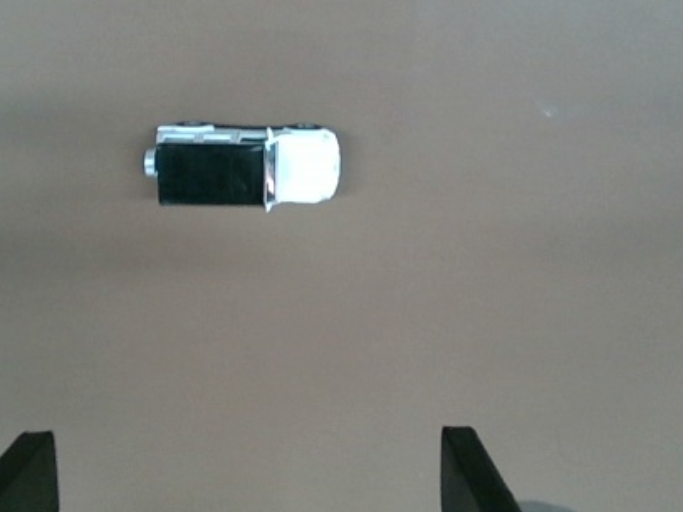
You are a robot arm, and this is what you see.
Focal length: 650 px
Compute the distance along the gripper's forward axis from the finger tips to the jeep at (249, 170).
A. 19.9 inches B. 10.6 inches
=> B
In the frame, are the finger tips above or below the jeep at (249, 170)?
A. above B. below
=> B
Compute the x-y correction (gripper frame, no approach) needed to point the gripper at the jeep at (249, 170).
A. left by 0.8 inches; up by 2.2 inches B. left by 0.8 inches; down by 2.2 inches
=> A
